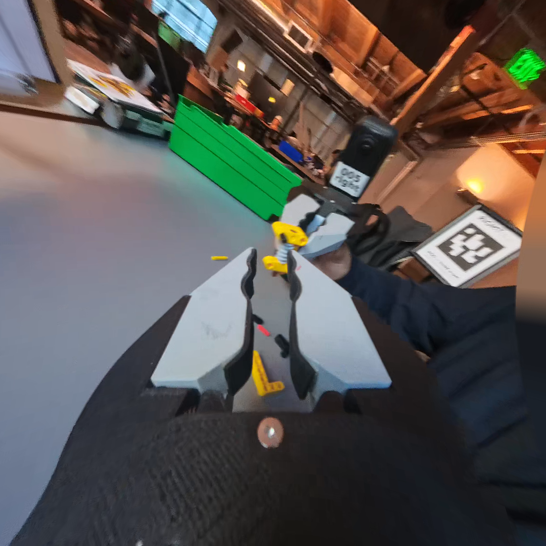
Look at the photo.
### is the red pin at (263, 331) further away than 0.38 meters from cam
no

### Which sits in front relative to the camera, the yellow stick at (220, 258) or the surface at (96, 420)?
the surface at (96, 420)

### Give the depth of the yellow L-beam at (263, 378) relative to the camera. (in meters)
0.203 meters

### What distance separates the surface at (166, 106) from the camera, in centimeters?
71.5 centimeters

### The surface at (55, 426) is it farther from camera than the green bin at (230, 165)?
no

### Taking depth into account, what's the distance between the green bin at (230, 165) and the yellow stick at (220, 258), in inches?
10.7 inches

